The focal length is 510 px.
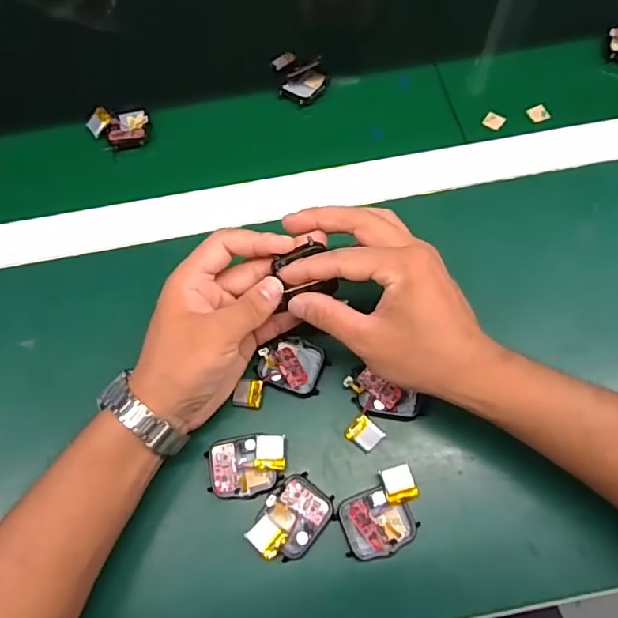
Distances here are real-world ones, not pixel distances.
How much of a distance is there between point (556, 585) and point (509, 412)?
0.390ft

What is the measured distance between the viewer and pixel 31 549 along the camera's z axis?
27.5 cm

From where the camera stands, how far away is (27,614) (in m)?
0.267

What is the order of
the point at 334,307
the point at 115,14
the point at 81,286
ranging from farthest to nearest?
1. the point at 115,14
2. the point at 81,286
3. the point at 334,307

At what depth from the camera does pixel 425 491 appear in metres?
0.339

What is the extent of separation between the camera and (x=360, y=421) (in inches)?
13.53

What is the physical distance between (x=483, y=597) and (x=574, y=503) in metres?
0.082

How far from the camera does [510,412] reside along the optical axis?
28.8 centimetres

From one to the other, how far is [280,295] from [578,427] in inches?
7.31

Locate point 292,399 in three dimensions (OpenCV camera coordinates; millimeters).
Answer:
(-12, 64, 363)

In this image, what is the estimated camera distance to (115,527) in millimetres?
303

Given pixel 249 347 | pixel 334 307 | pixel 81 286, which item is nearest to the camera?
pixel 334 307

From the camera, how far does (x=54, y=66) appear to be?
1.183m

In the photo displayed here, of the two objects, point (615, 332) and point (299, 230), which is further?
point (615, 332)

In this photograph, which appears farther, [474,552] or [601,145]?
[601,145]

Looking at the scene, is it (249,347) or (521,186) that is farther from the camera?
(521,186)

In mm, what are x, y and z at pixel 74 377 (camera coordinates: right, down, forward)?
(-177, 52, 389)

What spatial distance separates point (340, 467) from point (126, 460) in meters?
0.137

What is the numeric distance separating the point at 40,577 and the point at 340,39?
3.429ft

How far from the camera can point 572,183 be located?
41.3 centimetres

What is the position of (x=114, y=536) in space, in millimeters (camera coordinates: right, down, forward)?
(-116, 136, 306)

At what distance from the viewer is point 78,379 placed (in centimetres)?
39.0

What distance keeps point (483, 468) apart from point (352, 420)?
9.1cm
